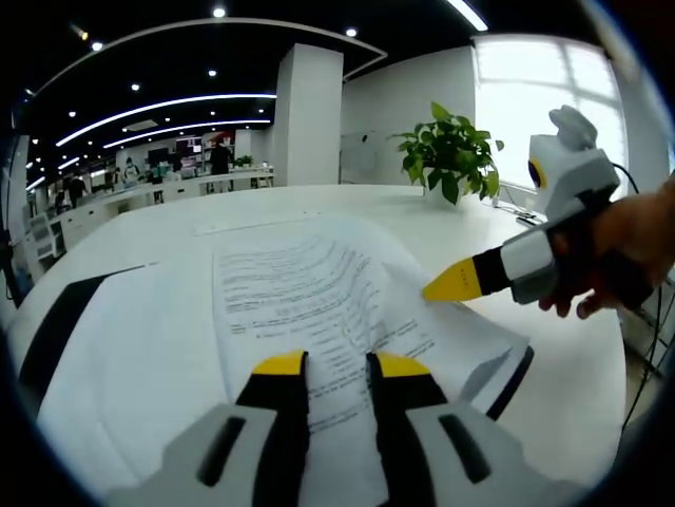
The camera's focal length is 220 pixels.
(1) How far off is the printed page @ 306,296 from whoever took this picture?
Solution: 17.6 cm
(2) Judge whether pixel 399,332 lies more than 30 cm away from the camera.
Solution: no
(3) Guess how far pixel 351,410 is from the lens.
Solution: 8.6 cm
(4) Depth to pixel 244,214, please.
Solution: 47.1 cm
